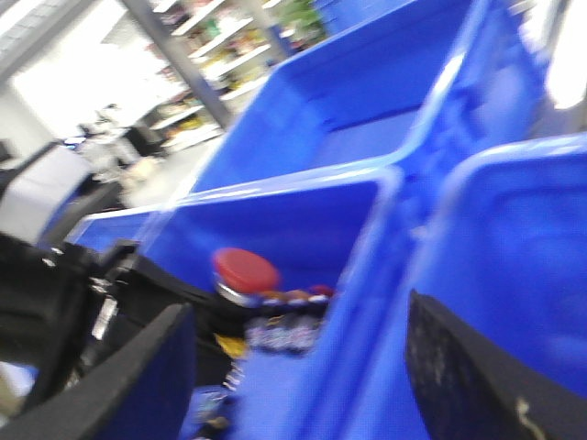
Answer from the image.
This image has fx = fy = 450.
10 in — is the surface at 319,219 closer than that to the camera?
No
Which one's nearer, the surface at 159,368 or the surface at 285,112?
The surface at 159,368
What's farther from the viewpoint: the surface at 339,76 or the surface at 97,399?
The surface at 339,76
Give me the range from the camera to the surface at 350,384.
11.6 in
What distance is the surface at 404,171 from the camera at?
14.5 in
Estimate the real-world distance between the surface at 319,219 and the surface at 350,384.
8.1 in
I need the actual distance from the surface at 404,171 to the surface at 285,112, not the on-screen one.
18.9 in
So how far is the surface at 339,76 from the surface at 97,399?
28.5 in
